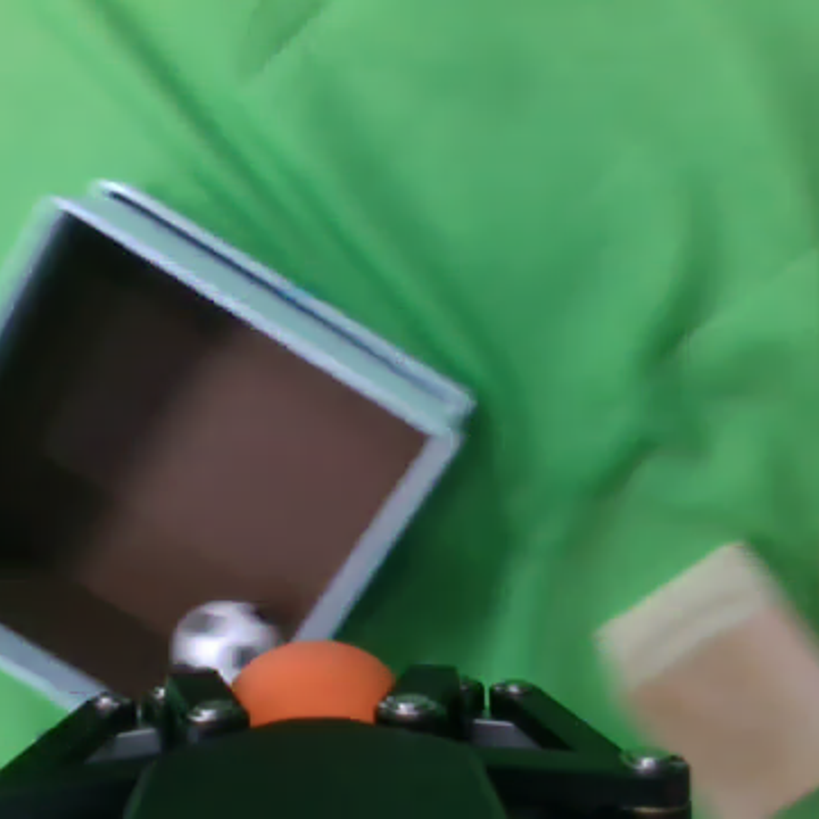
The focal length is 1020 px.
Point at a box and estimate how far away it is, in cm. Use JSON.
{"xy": [183, 444], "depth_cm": 39.1}
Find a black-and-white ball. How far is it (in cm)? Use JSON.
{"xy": [224, 633], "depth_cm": 37.6}
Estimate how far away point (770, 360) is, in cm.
35.6
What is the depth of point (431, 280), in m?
0.370
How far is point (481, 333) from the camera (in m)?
0.370
